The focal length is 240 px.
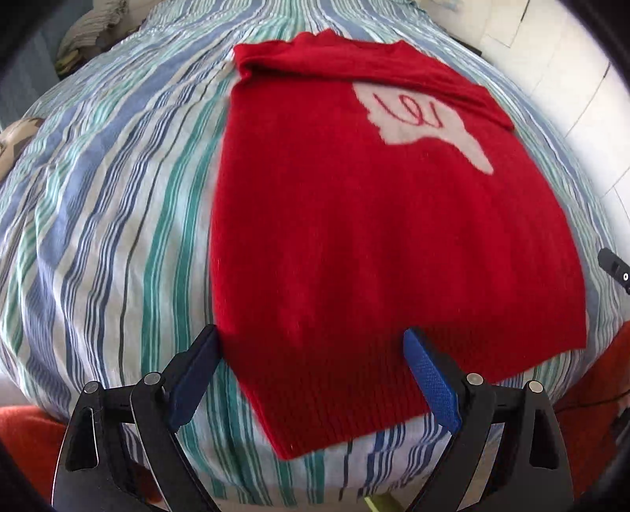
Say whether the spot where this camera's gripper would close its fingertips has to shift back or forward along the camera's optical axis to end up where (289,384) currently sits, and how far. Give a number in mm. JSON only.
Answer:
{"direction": "back", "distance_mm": 35}

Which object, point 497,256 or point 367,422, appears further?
point 497,256

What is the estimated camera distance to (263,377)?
96 millimetres

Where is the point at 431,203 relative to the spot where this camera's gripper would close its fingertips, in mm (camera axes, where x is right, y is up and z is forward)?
(74, 71, 3)

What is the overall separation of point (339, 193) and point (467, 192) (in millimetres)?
94

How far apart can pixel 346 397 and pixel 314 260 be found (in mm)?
66

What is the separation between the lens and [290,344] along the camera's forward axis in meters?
0.101

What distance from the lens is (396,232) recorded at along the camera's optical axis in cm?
12.5

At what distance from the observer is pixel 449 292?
0.114 m

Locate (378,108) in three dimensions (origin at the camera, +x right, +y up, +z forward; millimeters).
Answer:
(60, 137, 179)

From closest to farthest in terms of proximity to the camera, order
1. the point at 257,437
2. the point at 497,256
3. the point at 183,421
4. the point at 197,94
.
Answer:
1. the point at 183,421
2. the point at 257,437
3. the point at 497,256
4. the point at 197,94

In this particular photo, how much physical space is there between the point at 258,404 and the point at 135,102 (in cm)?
32.5

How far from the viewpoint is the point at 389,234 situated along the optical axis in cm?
12.4

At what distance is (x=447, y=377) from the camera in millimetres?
67

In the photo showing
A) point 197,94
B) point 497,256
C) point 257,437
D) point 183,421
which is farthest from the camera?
point 197,94

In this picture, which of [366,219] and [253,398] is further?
[366,219]

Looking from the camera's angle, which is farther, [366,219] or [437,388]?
[366,219]

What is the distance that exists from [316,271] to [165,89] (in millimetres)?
280

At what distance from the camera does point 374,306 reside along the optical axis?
0.109 m

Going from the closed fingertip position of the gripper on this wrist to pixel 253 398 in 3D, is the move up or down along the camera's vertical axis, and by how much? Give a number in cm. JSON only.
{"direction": "down", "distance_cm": 2.5}

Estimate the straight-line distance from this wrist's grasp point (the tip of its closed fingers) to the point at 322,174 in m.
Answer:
0.088

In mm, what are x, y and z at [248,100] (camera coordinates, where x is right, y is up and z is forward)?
(-55, 138, 170)

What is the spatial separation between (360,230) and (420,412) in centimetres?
9.9

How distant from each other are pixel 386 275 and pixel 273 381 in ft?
0.239

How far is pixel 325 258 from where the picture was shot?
0.381 feet

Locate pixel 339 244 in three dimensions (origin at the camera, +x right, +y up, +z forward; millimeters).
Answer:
(13, 9, 120)

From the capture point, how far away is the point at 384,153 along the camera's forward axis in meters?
0.150
